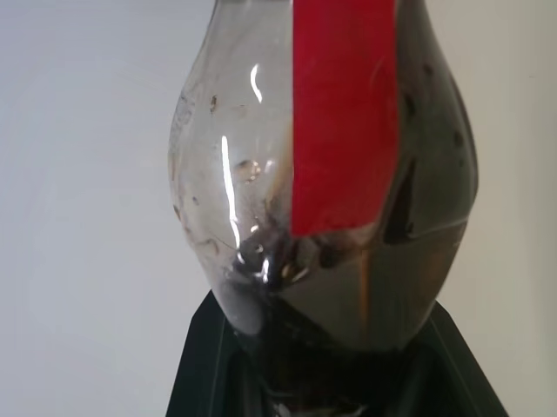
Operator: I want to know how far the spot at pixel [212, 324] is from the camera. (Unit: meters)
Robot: 0.067 meters
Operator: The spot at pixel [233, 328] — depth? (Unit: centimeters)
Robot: 6.3 centimeters
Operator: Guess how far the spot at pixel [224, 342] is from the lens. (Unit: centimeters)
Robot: 6.4 centimeters
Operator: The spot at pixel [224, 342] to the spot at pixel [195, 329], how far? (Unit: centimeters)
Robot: 0.8 centimeters
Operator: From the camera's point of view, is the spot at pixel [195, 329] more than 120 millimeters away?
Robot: No
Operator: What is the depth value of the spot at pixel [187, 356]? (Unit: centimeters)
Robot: 6.3 centimeters
